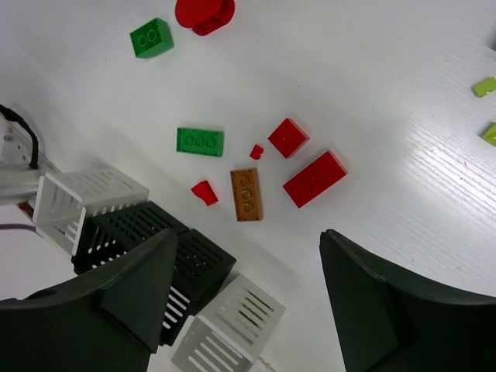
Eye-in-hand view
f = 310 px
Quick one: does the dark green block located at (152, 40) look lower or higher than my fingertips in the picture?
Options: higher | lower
higher

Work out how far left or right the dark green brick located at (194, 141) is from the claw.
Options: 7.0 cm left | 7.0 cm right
7.0 cm left

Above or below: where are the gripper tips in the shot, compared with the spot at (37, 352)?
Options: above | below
above

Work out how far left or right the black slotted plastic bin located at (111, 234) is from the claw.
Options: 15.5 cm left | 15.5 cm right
15.5 cm left

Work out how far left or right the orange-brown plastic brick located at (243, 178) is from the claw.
0.7 cm left

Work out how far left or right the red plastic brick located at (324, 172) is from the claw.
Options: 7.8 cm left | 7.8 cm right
7.8 cm right

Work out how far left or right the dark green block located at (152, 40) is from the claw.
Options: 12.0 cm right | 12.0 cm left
12.0 cm left

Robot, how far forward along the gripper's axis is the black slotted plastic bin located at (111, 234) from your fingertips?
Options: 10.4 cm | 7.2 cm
10.4 cm

